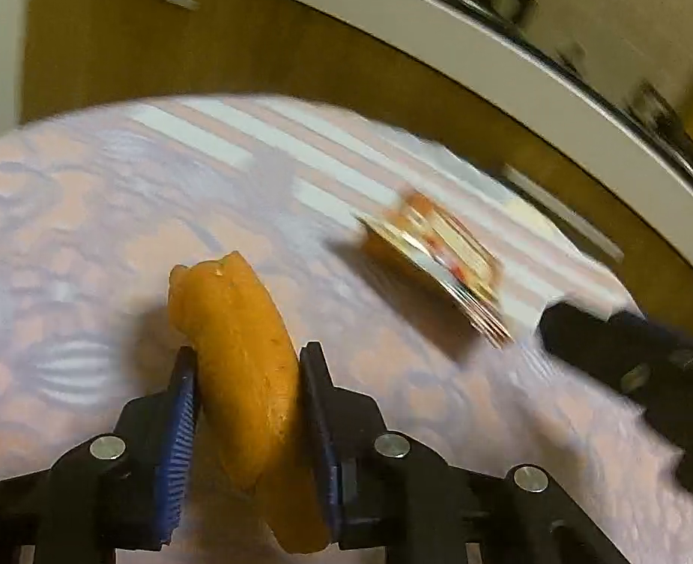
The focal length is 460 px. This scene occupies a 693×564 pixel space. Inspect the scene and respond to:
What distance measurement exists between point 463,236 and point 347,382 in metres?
0.121

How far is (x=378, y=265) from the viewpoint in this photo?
226 mm

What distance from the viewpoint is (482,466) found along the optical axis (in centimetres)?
17.7

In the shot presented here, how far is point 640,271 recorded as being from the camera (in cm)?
39.7

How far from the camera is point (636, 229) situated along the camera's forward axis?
37.5 cm

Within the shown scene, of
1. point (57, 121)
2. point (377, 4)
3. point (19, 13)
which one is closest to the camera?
point (57, 121)

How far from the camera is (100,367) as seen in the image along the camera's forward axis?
0.131 meters

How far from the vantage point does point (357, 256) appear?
0.731 ft

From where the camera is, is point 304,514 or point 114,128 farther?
point 114,128

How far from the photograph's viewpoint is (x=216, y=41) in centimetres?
40.0

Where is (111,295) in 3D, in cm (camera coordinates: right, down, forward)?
(-8.3, 0.6, 14.9)

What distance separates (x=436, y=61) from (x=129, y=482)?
0.374 m

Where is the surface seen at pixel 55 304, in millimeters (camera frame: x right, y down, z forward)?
(-98, 9, 135)

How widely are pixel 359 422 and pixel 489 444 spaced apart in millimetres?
121

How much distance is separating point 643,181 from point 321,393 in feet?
1.255

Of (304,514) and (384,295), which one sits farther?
(384,295)

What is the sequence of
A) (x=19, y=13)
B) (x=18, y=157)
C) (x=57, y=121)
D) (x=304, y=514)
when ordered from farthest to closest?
(x=19, y=13)
(x=57, y=121)
(x=18, y=157)
(x=304, y=514)

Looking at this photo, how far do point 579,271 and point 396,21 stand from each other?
250 millimetres

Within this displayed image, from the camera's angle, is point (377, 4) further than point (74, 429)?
Yes

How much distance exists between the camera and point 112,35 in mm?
422

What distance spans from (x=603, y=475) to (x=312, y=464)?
0.201 meters

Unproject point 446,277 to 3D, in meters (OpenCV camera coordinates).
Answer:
(0.044, -0.001, 0.201)

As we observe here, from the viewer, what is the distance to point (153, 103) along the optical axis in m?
0.233
